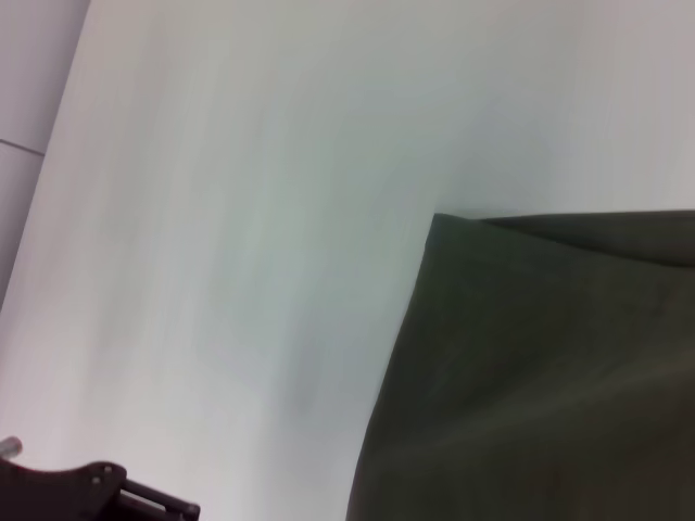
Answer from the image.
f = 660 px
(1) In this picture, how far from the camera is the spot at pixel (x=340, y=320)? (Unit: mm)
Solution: around 388 millimeters
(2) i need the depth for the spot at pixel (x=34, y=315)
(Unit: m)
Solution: around 0.662 meters
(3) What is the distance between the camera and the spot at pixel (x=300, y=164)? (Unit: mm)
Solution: around 445 millimeters
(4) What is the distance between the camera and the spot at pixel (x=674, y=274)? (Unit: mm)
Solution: around 268 millimeters
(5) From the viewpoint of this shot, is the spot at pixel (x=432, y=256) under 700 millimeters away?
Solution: yes
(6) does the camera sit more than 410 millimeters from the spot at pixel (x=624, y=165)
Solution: no
